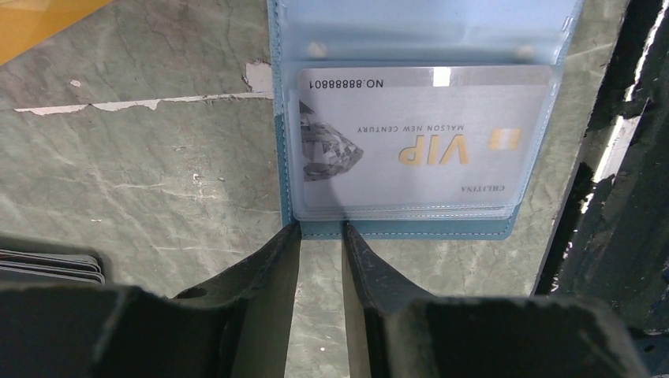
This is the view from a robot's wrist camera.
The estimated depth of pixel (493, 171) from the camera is thirteen centimetres.
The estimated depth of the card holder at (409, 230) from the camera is fifteen centimetres.
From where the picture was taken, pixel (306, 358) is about twenty centimetres away.
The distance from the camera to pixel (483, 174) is thirteen centimetres.
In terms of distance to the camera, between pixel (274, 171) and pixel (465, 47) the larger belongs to pixel (274, 171).
